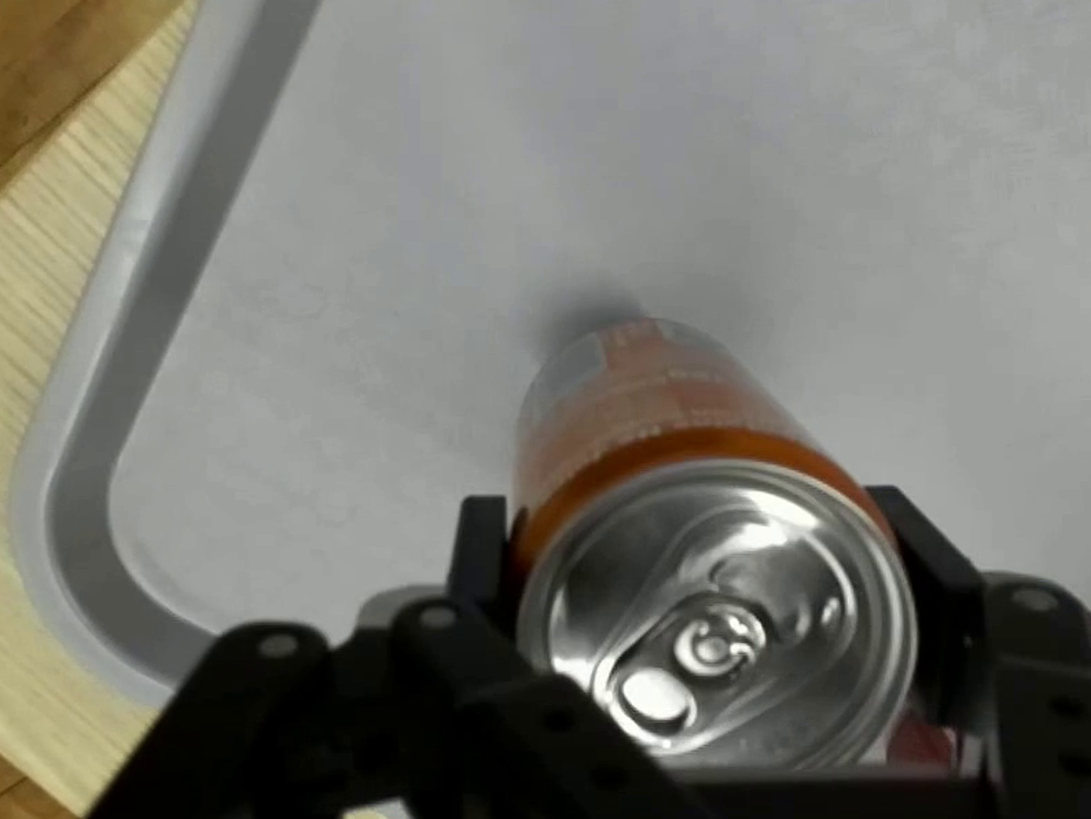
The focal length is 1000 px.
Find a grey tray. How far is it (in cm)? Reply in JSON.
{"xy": [972, 173], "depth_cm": 23.6}
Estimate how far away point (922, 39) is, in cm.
22.6
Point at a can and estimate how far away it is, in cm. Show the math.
Location: (715, 606)
Edges: (513, 543), (892, 543)
Span in the image = 892 - 513 = 379 px
Real span ~ 5.2 cm
Distance from the camera = focal length * real span / span in the image = 1000 * 5.2 / 379 = 13.7 cm
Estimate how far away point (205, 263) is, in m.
0.250
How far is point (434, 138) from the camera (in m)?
0.238
